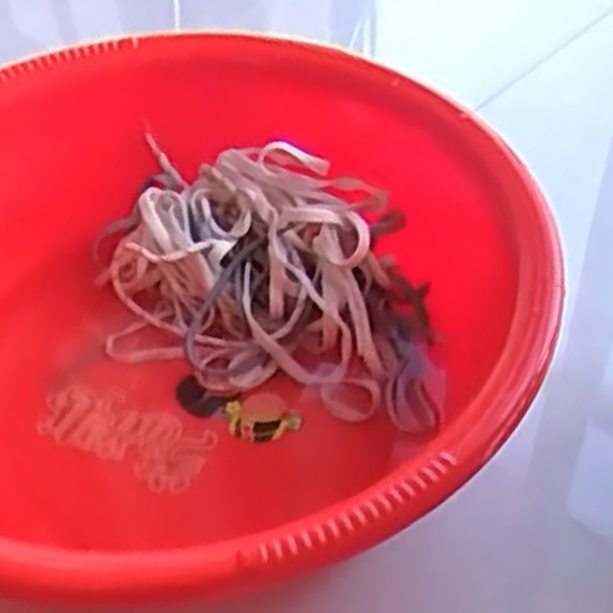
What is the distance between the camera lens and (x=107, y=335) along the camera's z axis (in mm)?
609

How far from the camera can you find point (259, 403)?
57.1cm

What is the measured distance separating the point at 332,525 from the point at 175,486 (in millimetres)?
185

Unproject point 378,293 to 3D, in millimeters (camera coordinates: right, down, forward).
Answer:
(45, -7, 592)

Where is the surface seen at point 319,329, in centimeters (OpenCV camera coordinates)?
(0.9, 1.5, 58.4)

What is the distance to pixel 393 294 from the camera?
59.2 centimetres

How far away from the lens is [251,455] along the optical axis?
0.55m

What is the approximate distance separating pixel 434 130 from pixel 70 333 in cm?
25.7

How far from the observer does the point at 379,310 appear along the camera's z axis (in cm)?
59.7

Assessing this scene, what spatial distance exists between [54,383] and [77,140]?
155 mm

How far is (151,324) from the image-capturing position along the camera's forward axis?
1.989 feet

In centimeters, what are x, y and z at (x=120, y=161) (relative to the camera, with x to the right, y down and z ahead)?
(-11.7, -9.1, 63.7)

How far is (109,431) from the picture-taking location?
1.837 ft

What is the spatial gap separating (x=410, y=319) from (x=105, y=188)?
21.5 cm

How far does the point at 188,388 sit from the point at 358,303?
113 millimetres

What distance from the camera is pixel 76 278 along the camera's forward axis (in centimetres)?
63.2

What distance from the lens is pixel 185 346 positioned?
0.59 meters

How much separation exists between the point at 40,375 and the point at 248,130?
0.663 feet
